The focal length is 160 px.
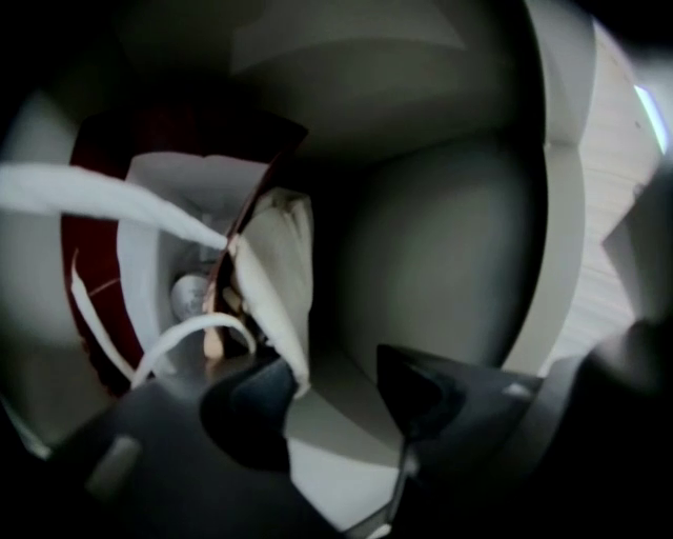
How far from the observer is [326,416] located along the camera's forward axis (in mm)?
138

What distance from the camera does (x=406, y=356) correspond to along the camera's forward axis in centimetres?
6.4
